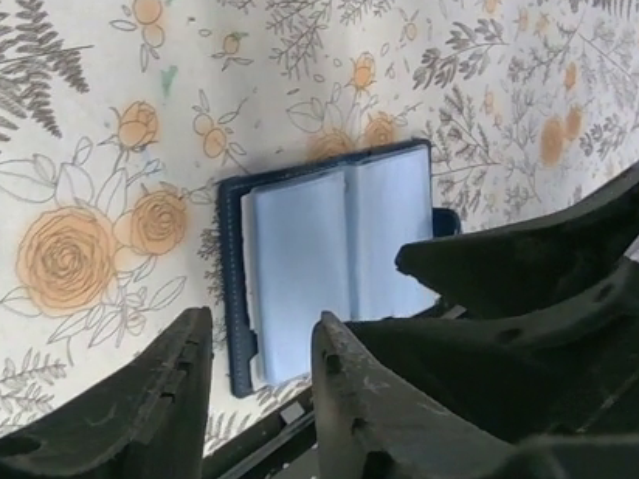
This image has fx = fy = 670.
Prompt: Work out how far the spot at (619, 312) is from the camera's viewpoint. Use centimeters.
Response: 18.0

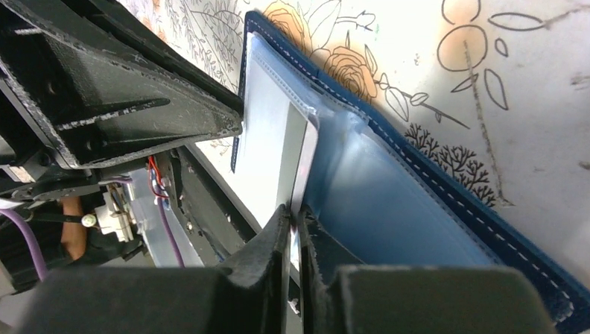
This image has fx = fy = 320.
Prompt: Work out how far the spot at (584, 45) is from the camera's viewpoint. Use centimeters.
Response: 6.2

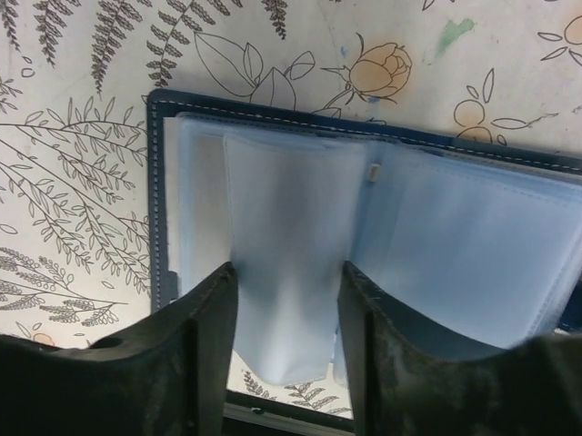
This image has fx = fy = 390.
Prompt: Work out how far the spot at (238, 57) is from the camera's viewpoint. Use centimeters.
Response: 12.8

